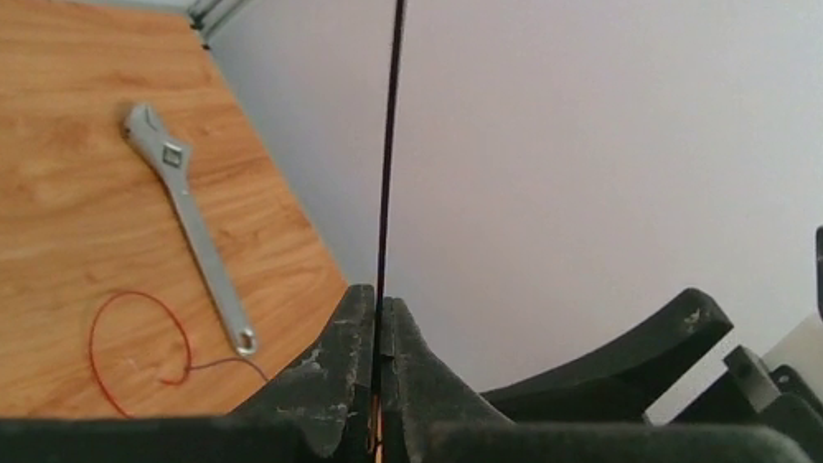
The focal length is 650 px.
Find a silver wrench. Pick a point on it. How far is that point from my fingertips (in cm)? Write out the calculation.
Where the fingertips would meet: at (374, 306), depth ≈ 14.9 cm
Silver wrench: at (167, 154), depth ≈ 58.0 cm
Ahead = object depth - fingertip depth = 58.0 - 14.9 = 43.1 cm
Right of the fingertips ≈ -18.9 cm
Down from the fingertips ≈ -8.4 cm
Total distance = √(ahead² + right² + down²) = √(43.1² + (-18.9)² + (-8.4)²) = 47.8 cm
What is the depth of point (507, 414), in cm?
23.2
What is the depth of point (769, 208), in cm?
61.9
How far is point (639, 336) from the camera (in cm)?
23.6
